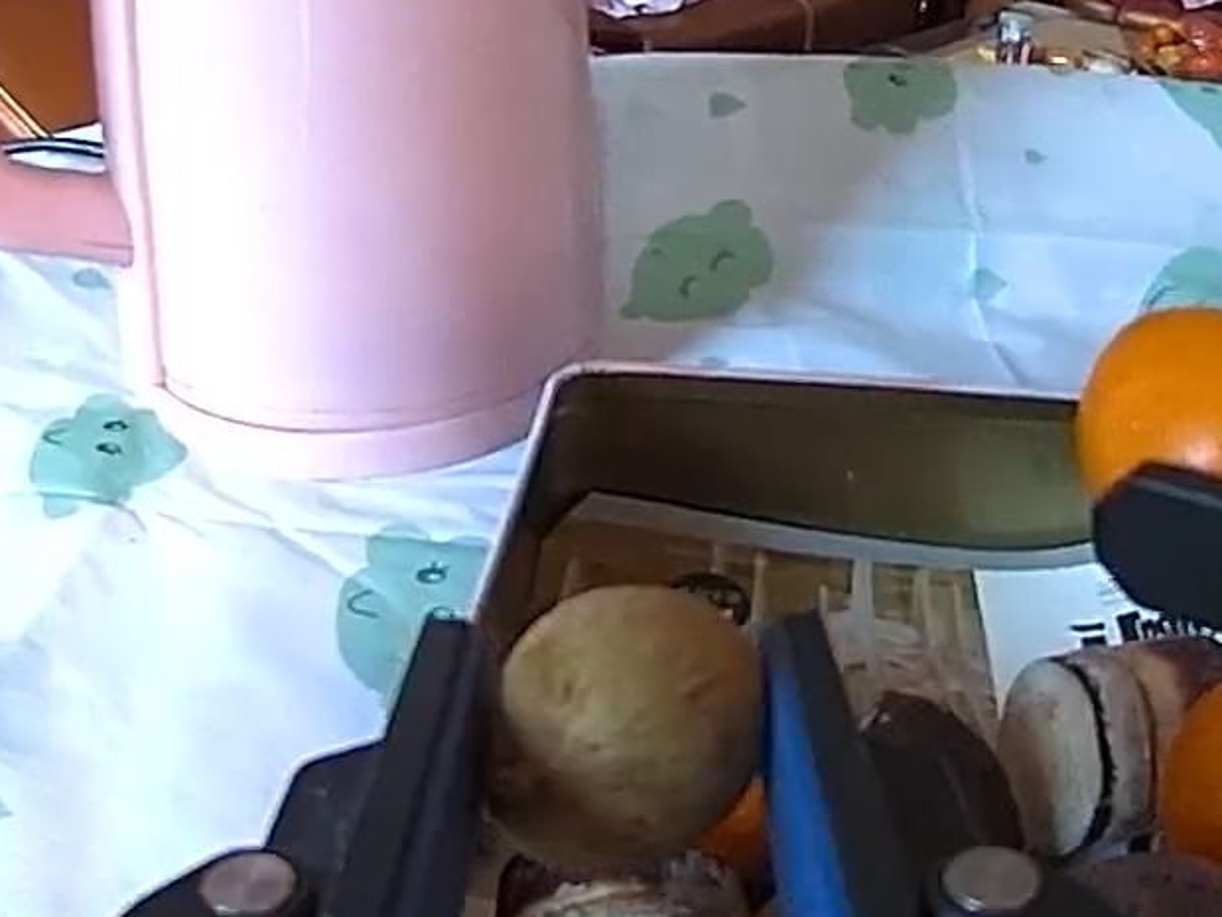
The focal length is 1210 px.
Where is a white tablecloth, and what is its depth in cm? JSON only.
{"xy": [62, 578], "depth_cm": 25.5}
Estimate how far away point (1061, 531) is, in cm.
26.5
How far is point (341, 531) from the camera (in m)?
0.281
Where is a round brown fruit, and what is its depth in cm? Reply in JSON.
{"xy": [627, 728], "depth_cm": 10.0}
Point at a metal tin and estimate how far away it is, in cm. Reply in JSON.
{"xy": [755, 428], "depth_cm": 26.4}
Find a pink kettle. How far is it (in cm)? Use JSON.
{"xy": [339, 6], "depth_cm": 26.3}
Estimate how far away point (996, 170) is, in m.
0.420
